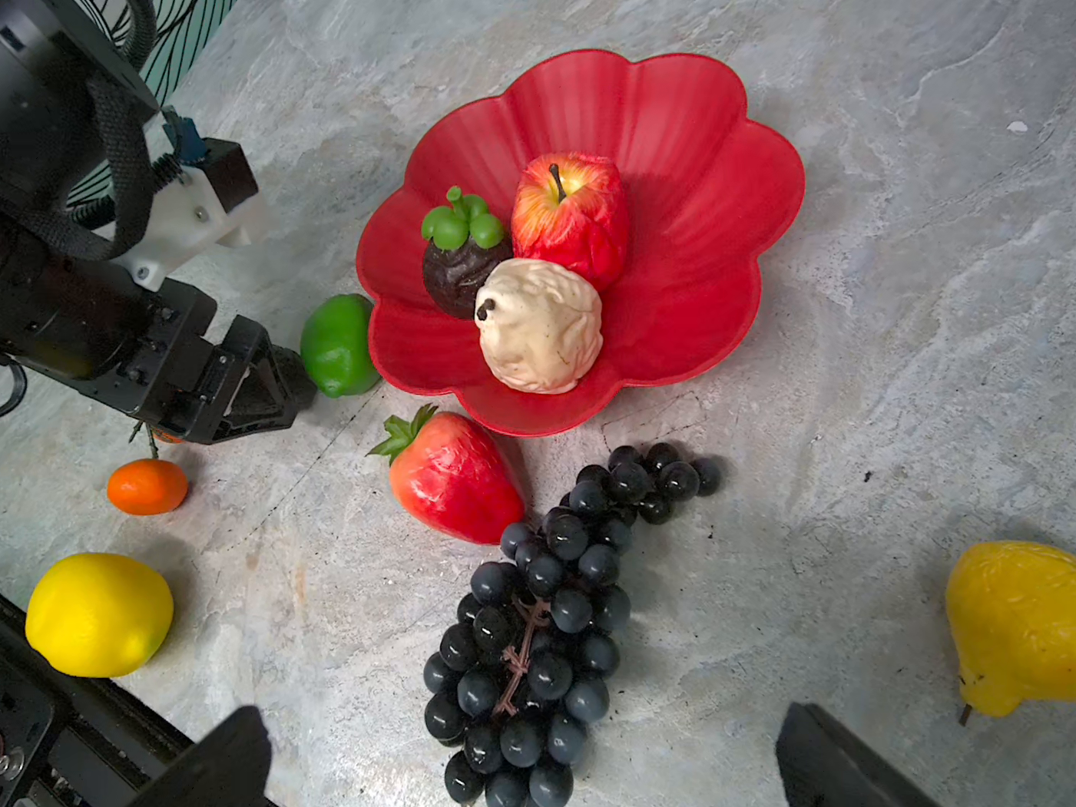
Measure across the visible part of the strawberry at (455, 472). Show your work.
True span ≈ 5.6 cm
Edge pixels: (402, 505), (497, 447)
Apparent span = √((497 − 402)² + (505 − 447)²) = 111 px
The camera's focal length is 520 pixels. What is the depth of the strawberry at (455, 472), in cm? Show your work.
Depth = focal length × true span / apparent span = 520 × 5.6 / 111 = 26.2 cm
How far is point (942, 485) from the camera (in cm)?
23.4
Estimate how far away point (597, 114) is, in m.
0.344
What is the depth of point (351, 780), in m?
0.263
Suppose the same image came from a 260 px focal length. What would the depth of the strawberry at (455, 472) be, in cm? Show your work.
Depth = focal length × true span / apparent span = 260 × 5.6 / 111 = 13.1 cm
